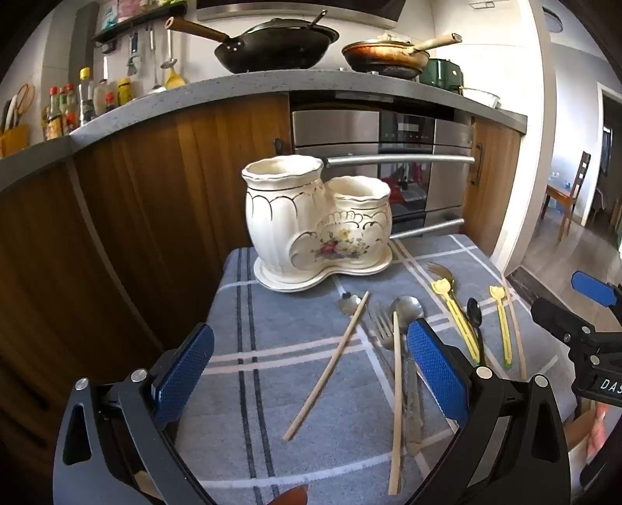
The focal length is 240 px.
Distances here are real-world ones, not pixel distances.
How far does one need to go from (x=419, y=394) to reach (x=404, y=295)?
13.4cm

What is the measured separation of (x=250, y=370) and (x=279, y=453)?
0.289ft

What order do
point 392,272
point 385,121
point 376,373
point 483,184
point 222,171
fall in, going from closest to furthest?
1. point 376,373
2. point 392,272
3. point 222,171
4. point 385,121
5. point 483,184

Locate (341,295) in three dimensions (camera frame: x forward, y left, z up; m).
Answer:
(0.284, -0.037, -0.046)

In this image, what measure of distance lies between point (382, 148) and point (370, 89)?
0.15 meters

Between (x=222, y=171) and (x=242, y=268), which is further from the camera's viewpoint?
(x=222, y=171)

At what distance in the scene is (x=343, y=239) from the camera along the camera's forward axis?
26.3 centimetres

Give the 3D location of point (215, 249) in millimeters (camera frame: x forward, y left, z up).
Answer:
(501, 212, 17)

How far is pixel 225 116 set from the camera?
1.192ft

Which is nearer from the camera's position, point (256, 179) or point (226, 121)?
point (256, 179)

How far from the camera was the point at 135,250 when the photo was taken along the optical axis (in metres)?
0.43

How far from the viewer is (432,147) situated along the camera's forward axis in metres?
0.55

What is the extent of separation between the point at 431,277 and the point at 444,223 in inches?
17.23

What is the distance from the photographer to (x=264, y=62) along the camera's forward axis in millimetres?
477

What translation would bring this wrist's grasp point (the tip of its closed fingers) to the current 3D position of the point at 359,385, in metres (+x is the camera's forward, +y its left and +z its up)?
(0.062, -0.044, -0.082)

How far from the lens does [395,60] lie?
0.54 metres

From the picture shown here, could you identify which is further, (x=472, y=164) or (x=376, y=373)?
(x=472, y=164)

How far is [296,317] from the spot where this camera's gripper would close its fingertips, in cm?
14.0

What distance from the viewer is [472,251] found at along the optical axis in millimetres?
349

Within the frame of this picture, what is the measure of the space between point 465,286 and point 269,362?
10.74 inches

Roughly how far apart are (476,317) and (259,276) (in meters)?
0.27

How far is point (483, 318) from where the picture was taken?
236 mm

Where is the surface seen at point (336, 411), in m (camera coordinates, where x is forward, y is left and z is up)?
(0.173, -0.022, -0.132)

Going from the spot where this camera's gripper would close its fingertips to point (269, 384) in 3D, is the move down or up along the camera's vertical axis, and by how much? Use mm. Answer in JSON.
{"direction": "down", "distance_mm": 84}

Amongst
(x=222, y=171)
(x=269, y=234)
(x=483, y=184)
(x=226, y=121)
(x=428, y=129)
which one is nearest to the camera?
(x=269, y=234)

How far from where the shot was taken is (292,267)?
26.3 centimetres

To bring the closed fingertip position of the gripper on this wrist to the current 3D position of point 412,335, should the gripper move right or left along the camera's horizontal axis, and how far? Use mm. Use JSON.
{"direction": "right", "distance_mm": 48}
